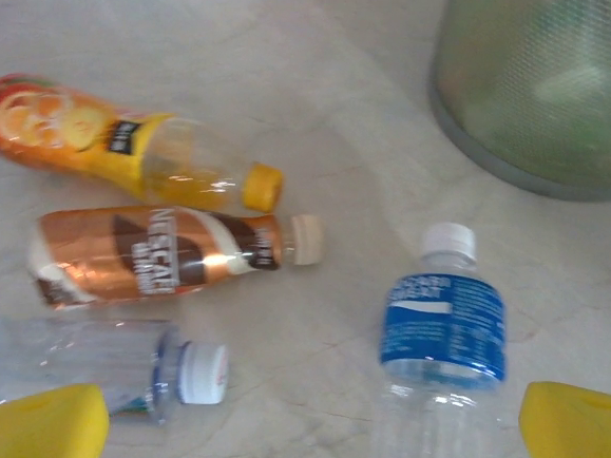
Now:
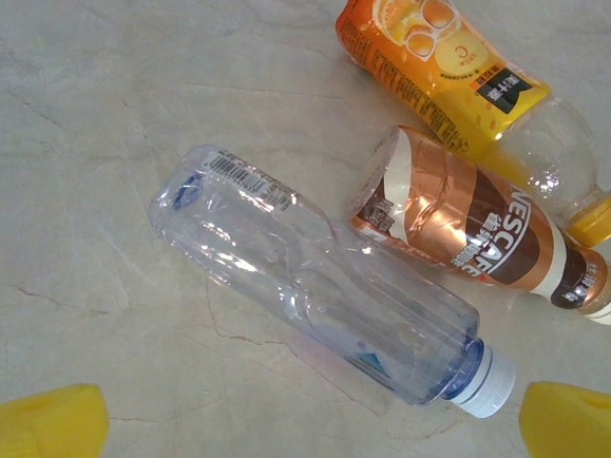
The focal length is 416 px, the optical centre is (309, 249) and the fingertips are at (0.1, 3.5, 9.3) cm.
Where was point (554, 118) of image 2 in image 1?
[176, 137]
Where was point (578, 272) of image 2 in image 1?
[254, 241]
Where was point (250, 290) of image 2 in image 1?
out of view
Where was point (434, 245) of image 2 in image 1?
[118, 290]
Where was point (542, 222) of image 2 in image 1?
[192, 223]
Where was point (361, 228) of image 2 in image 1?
[61, 309]
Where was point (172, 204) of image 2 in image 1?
out of view
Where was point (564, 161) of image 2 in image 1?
[204, 163]
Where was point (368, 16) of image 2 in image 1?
[0, 136]
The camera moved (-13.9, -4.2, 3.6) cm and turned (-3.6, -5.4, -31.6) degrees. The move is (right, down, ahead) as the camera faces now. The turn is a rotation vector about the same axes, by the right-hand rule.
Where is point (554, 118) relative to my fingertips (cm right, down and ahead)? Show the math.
In image 1: (176, 137)
Lens distortion: small
Corrected for the turn = (176, 137) rotated by (3.6, 5.4, 31.6) degrees = (299, 69)
Shift in x = 299 - 554 = -255 px
Pixels from centre = 299 - 309 = -10 px
Depth = (focal length · move right - pixels from centre · move ahead) / shift = (416 · (-13.9) - (-10) · 3.6) / (-255) = (-5782.4 - (-36)) / (-255) = -5746.4 / (-255) = 22.5 cm
Right of the camera ≈ 13.4 cm
Down from the camera ≈ -7.2 cm
Offset = (right, down, depth) - fingertips = (13.4, -7.2, 22.5) - (0.1, 3.5, 9.3) = (13.3, -10.7, 13.2) cm
Would the fingertips close on that exact spot? no
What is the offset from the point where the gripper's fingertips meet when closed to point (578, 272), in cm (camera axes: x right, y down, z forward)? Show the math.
In image 1: (254, 241)
Lens distortion: small
Corrected for the turn = (254, 241) rotated by (3.6, 5.4, 31.6) degrees = (311, 199)
Shift in x = 311 - 578 = -267 px
Pixels from centre = 311 - 309 = 2 px
Depth = (focal length · move right - pixels from centre · move ahead) / shift = (416 · (-13.9) - 2 · 3.6) / (-267) = (-5782.4 - 7.2) / (-267) = -5789.6 / (-267) = 21.7 cm
Right of the camera ≈ 14.2 cm
Down from the camera ≈ 1.2 cm
Offset = (right, down, depth) - fingertips = (14.2, 1.2, 21.7) - (0.1, 3.5, 9.3) = (14.1, -2.3, 12.4) cm
Would the fingertips close on that exact spot? no
